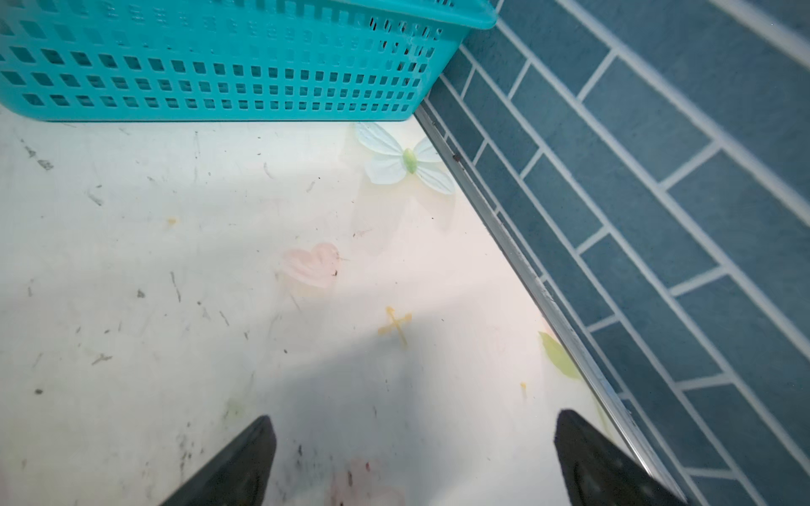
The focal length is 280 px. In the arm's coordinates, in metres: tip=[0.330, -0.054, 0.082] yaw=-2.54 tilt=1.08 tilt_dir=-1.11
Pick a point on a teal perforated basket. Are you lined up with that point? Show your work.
Teal perforated basket: at (99, 60)
Where the gripper would land if lowered vertically: (373, 439)
Gap right in the image ≈ -0.177 m
Gap up in the image ≈ 0.161 m
Image right, in the arm's axes = (cos(yaw), sin(yaw)) = (cos(-2.54), sin(-2.54)) = (-0.824, -0.566)
Image up, in the arm's axes = (-sin(yaw), cos(yaw)) = (0.566, -0.824)
Move = gap right × image right + gap up × image up = -0.177 × (-0.824, -0.566) + 0.161 × (0.566, -0.824) = (0.237, -0.032) m
Goal = tip + move = (0.330, -0.054) + (0.237, -0.032) = (0.567, -0.086) m
Distance to move = √(0.237² + (-0.032)²) = 0.239 m
Lined up (within 0.02 m)? 0.239 ≥ 0.02, so no
